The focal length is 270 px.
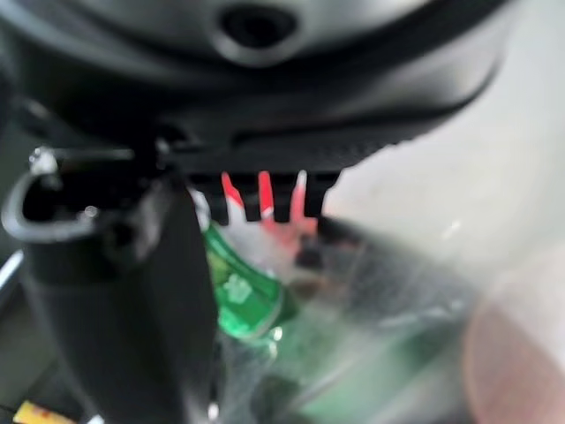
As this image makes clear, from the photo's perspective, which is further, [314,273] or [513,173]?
[314,273]

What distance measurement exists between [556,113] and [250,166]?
134mm

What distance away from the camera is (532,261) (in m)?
0.089

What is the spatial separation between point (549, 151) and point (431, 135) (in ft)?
0.200

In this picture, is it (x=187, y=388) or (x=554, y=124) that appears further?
(x=554, y=124)

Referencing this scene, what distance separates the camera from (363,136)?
61 mm

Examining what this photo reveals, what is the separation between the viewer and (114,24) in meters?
0.041

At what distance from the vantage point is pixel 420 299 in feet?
0.354

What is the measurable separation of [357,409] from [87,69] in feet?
0.418

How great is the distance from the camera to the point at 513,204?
10.3 cm

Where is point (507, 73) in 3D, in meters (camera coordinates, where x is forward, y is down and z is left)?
(0.141, -0.079, -0.120)

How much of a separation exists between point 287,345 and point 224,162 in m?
0.112

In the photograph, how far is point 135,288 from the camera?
0.054 m

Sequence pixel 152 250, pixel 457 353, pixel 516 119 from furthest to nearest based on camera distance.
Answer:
pixel 516 119, pixel 457 353, pixel 152 250

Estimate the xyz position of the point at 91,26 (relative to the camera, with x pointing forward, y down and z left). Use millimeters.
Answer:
(41, -30, 30)

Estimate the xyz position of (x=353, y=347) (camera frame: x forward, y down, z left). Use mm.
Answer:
(117, 55, -32)

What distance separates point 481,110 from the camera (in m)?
0.140

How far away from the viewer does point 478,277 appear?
0.098 metres

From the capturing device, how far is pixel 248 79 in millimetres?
47

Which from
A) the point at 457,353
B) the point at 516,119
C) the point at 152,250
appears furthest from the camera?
the point at 516,119

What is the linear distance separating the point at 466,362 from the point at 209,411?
87 mm

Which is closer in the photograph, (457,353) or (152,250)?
(152,250)

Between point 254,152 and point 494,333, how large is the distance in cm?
9.4
